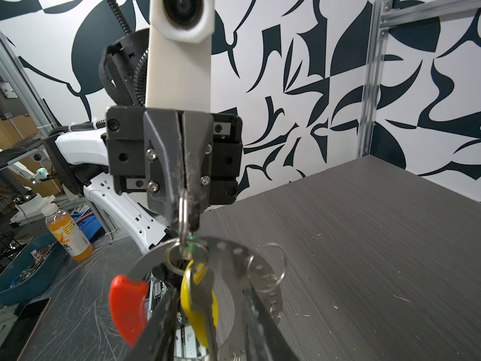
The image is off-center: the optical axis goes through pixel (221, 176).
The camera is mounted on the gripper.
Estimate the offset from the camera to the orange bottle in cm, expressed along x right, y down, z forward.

(-46.2, 11.8, 62.2)

